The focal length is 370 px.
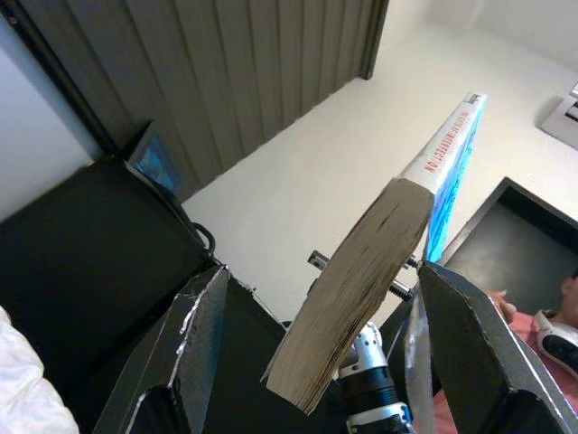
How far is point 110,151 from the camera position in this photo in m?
1.01

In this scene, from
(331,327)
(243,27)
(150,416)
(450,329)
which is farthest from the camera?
(243,27)

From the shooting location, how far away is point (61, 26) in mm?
752

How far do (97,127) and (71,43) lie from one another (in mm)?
218

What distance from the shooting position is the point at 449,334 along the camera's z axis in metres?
0.09

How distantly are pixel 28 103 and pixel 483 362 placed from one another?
1.02 m

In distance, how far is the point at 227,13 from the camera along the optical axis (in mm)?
1022

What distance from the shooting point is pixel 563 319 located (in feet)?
2.73

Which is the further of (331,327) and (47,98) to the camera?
(47,98)

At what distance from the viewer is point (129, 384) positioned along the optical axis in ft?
0.22

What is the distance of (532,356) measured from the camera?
7.1 cm

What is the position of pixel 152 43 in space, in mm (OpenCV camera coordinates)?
(-343, -429, 911)

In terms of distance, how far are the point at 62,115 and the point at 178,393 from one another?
1018mm

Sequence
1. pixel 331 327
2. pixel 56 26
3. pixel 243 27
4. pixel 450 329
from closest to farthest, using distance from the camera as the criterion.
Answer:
pixel 450 329 < pixel 331 327 < pixel 56 26 < pixel 243 27

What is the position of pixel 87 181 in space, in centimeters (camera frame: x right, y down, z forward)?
(-53.0, -9.4, 96.1)

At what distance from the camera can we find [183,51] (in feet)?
3.26

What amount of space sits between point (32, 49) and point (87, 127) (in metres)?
0.21

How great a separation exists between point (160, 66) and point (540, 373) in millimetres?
1066

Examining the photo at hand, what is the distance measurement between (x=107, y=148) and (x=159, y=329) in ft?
3.48

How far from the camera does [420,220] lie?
12.8 cm

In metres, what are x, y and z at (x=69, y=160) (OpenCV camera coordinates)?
(-0.575, -0.148, 0.957)

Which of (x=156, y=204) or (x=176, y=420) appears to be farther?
(x=156, y=204)
